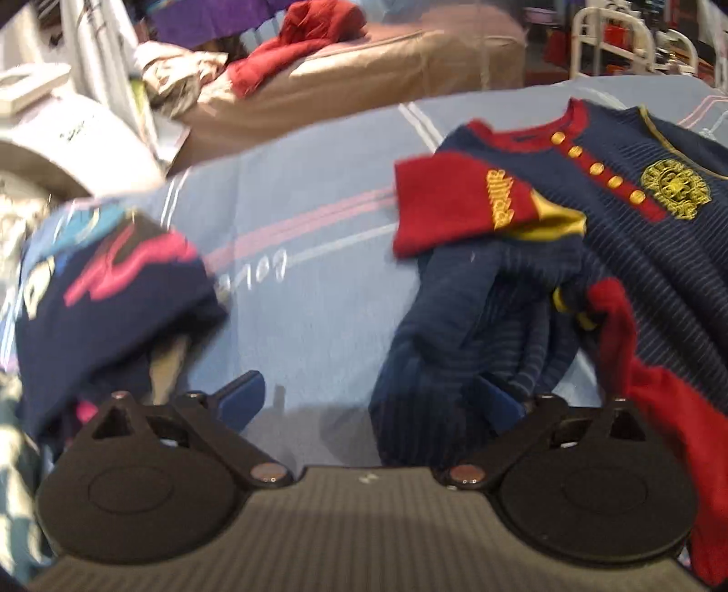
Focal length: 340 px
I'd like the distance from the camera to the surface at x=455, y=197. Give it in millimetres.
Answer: 217 mm
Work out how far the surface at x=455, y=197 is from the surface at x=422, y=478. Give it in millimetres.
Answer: 194 mm
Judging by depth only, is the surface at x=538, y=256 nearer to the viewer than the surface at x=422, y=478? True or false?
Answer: false
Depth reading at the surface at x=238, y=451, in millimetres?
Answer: 69 mm
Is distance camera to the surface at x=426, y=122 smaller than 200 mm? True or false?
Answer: false
